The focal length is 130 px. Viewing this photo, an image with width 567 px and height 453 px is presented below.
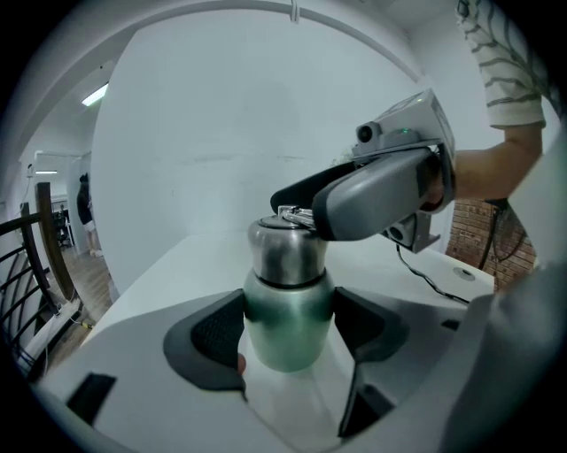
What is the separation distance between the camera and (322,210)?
5.0 centimetres

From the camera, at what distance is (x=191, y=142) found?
0.390 metres

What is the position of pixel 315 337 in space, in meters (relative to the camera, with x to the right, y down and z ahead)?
(0.025, 0.093, 0.090)

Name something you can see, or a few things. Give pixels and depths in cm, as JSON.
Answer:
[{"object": "green bottle", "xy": [288, 321], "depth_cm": 8.2}]

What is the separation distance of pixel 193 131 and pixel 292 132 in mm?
380

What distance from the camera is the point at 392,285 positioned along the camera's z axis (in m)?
0.223

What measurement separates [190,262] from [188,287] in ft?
0.321

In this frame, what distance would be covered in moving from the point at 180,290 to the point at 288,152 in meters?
0.533

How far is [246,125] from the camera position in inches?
16.46

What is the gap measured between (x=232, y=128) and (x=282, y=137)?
0.189m

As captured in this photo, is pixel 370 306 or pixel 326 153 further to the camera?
pixel 326 153

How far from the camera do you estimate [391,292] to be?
205mm

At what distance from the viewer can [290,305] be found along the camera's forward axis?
0.268 ft

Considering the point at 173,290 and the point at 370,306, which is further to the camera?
the point at 173,290

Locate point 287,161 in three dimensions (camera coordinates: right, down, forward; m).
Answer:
(0.009, -0.246, 0.485)

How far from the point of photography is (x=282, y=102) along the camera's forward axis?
16.47 inches

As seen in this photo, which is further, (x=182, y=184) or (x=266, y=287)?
(x=182, y=184)

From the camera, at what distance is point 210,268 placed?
27.6 centimetres
